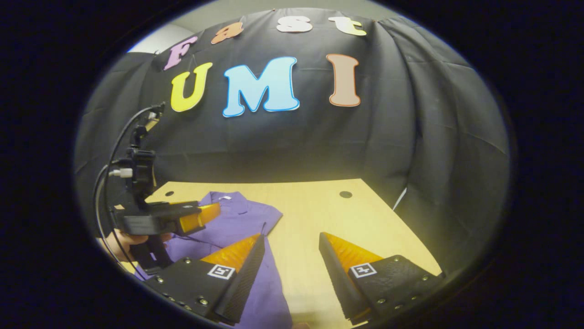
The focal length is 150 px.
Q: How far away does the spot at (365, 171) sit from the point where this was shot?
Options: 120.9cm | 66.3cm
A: 66.3cm
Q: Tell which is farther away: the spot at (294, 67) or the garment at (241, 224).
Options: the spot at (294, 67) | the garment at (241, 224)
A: the spot at (294, 67)
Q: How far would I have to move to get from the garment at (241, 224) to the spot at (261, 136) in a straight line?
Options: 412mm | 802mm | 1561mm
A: 412mm
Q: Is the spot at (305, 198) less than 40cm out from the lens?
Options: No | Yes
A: No
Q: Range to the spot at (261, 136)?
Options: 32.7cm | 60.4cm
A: 60.4cm
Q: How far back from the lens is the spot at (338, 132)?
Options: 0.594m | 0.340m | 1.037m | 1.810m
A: 0.594m
